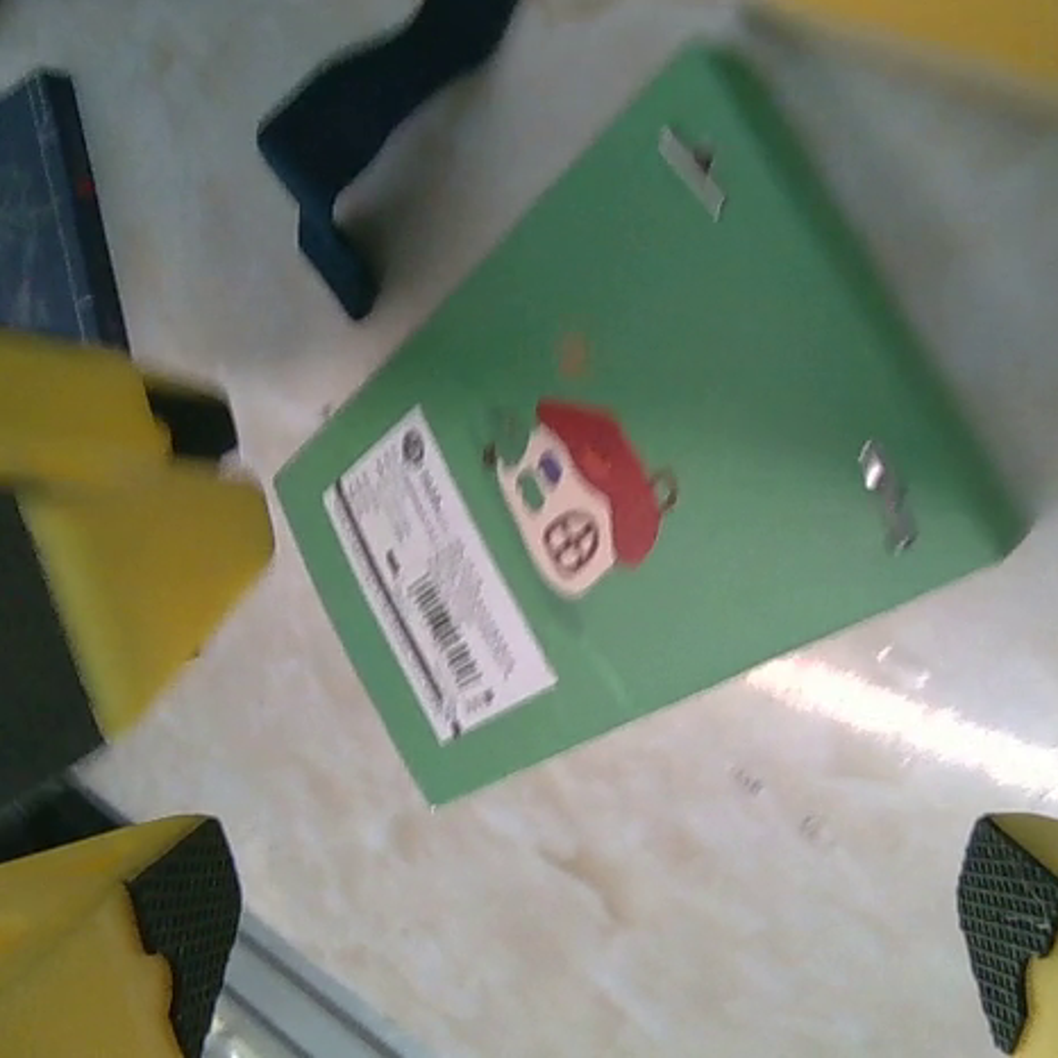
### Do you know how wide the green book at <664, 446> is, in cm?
8.8 cm

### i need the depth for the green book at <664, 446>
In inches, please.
6.0 in

